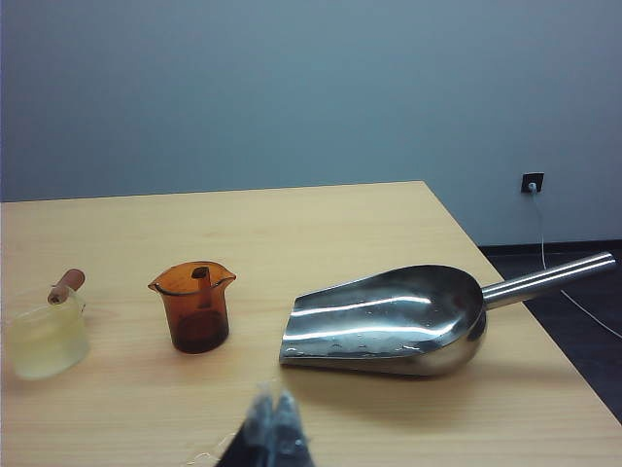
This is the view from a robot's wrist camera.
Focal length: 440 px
Query: When you look at this photo, can you tell me which of the two, pixel (x=406, y=371) or pixel (x=103, y=317), is positioned farther away from the camera that took it? Answer in a sentence.
Result: Of pixel (x=406, y=371) and pixel (x=103, y=317), the one farther from the camera is pixel (x=103, y=317).
Query: I'm checking: the steel scoop at pixel (x=389, y=322) further than 24 in from the camera?
Result: no
Query: Which one is more in the foreground, pixel (x=59, y=64) or pixel (x=208, y=435)? Answer in a sentence.
Result: Of pixel (x=208, y=435) and pixel (x=59, y=64), the one nearer the lens is pixel (x=208, y=435).
Query: State how much farther from the camera pixel (x=393, y=113) is than pixel (x=326, y=336). Answer in a sentence.
Result: The extra depth of pixel (x=393, y=113) over pixel (x=326, y=336) is 56.5 in.
Query: camera to pixel (x=307, y=450) distance pls
Answer in a sentence.
Result: From where the picture was taken, pixel (x=307, y=450) is about 11.3 in away.
